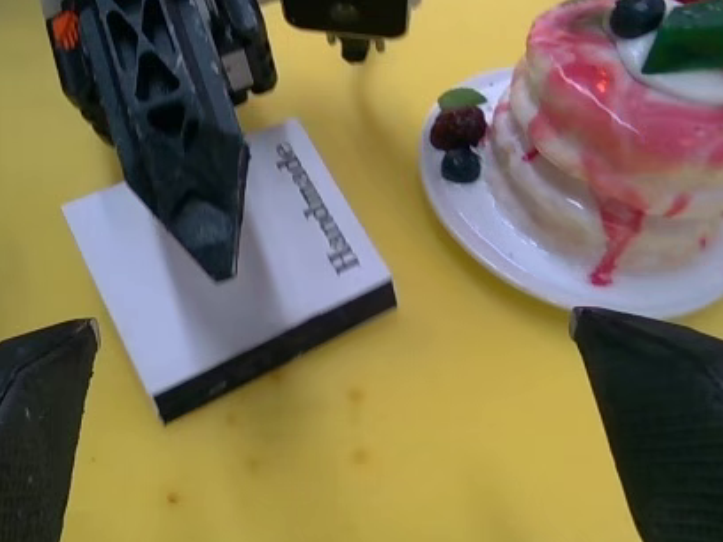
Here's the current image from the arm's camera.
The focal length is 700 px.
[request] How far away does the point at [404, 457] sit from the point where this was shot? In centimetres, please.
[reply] 20.0 cm
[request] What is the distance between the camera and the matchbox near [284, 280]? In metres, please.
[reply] 0.212 m
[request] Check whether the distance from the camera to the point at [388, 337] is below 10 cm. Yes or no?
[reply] no
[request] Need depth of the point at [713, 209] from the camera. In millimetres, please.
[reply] 217 mm
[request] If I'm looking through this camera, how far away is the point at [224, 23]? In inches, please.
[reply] 7.5 in
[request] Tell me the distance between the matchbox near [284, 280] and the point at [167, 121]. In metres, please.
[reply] 0.067 m
